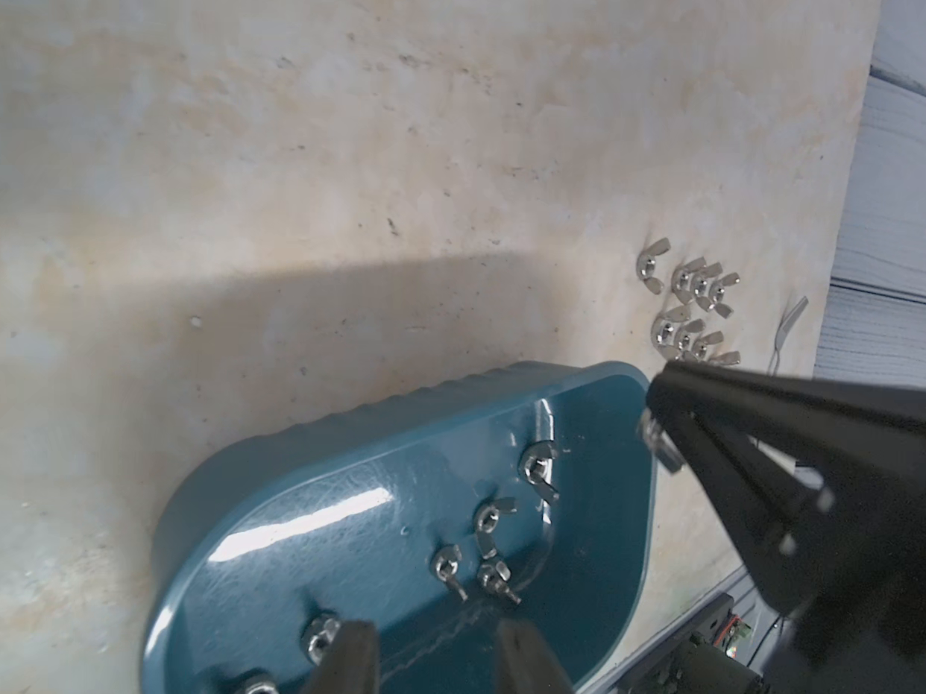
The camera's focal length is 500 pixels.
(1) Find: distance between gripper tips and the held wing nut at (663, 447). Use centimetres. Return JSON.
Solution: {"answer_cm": 12.5}
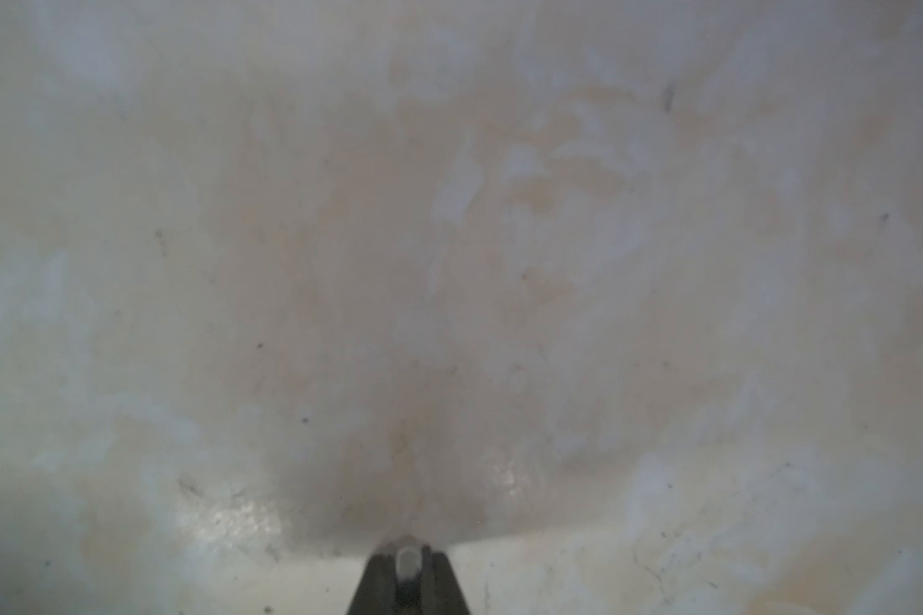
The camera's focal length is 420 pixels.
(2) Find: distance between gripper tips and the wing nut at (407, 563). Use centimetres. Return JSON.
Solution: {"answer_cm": 0.7}
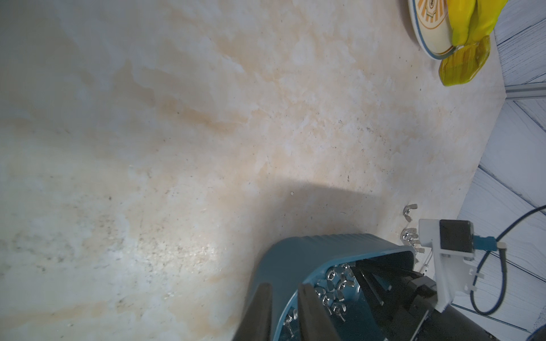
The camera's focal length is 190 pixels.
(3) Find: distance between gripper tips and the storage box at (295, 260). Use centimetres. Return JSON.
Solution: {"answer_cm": 7.9}
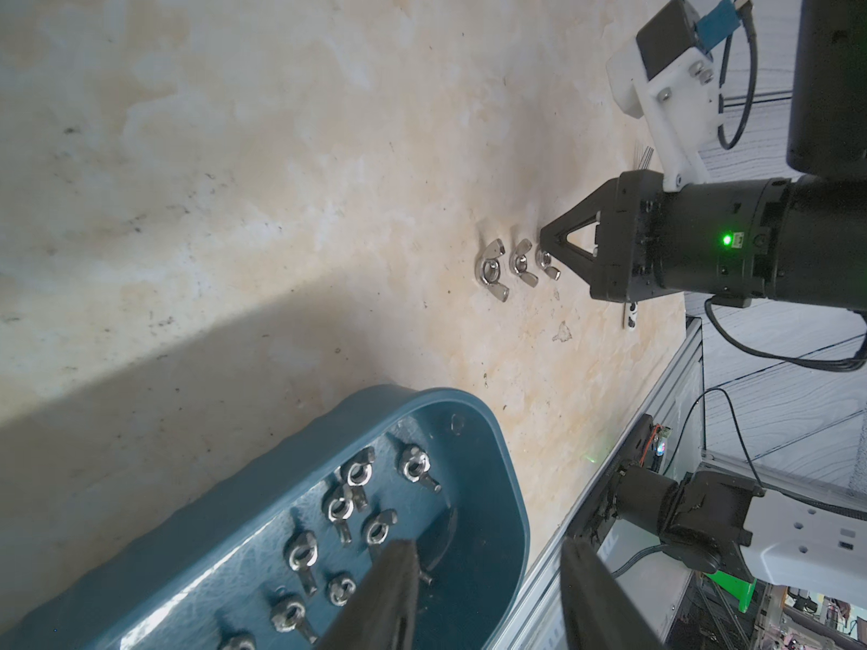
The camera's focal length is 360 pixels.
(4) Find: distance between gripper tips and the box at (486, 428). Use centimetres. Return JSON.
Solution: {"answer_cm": 9.3}
